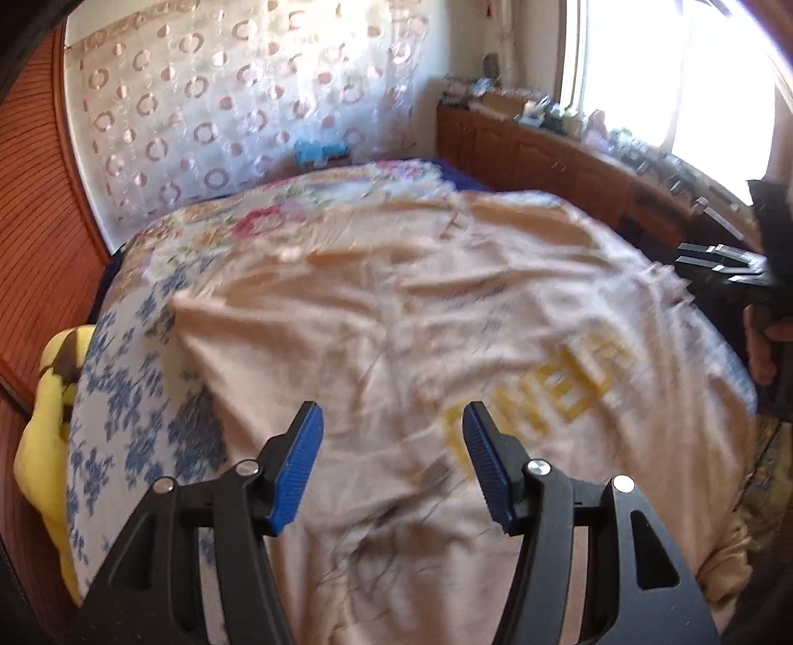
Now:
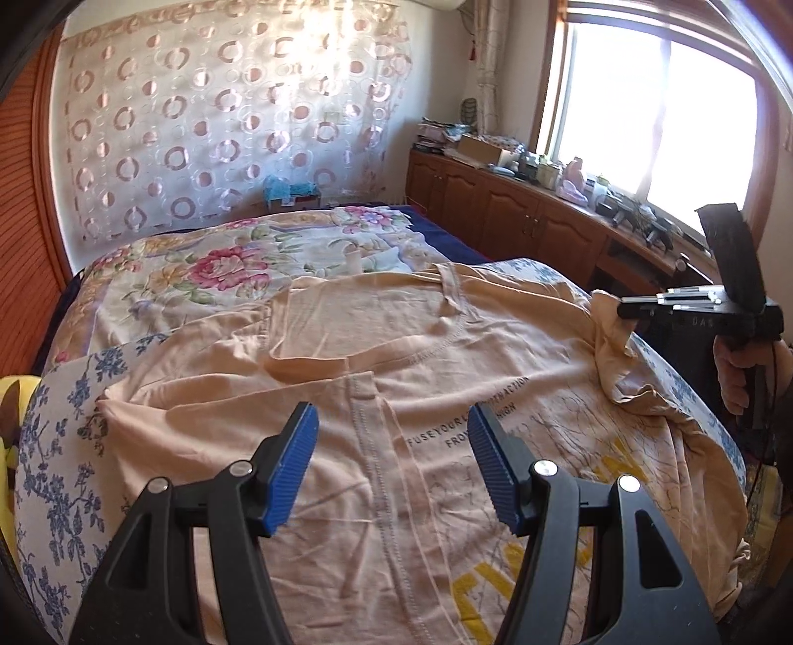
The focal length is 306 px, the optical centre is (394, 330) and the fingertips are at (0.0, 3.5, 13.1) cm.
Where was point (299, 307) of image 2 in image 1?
[333, 226]
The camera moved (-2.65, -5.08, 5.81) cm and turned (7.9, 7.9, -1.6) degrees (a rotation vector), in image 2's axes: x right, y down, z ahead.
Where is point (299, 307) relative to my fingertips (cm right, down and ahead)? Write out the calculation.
Match in image 1: (333, 226)
Lens distortion: too large to triangulate
Depth ~ 25.6 cm
Right of the camera ~ -8.2 cm
Down from the camera ~ -1.9 cm
From the fingertips = (right, down, depth) - fingertips = (-8.2, -1.9, 25.6) - (0.0, 3.5, 13.1) = (-8.2, -5.4, 12.5) cm
Between the fingers? no
